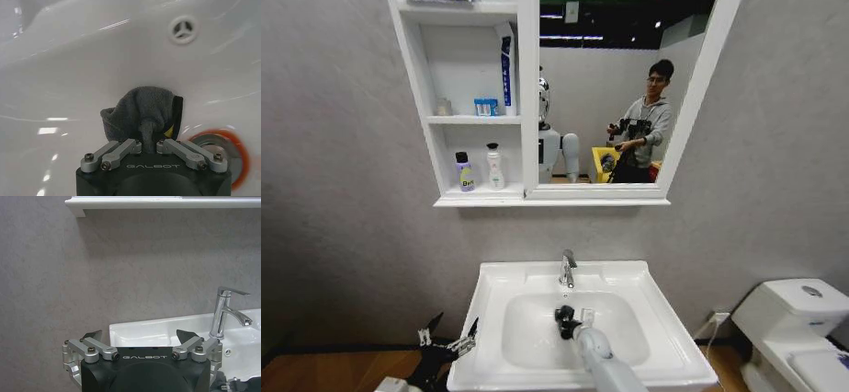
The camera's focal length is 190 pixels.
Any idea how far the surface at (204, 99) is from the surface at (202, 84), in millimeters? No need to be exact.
21 mm
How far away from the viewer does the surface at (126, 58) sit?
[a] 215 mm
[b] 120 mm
[a]
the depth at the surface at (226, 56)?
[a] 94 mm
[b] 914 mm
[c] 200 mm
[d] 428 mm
[c]
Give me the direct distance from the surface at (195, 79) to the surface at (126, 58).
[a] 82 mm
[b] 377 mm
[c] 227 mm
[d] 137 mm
[a]
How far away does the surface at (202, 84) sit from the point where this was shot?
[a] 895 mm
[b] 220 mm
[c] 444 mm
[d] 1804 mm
[b]
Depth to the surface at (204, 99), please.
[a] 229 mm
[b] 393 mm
[a]
